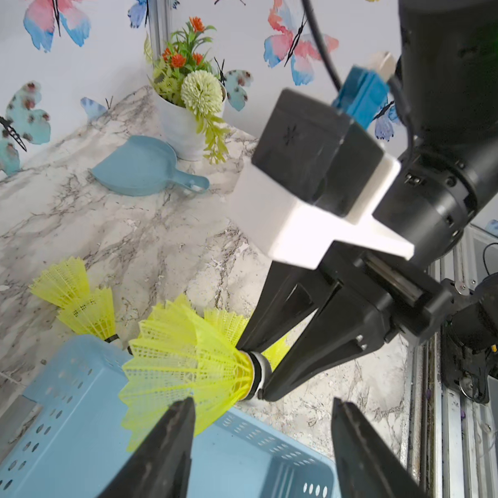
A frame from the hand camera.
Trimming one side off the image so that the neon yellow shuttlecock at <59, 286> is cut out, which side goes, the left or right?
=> left
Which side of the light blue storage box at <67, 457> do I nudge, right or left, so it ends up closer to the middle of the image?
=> left
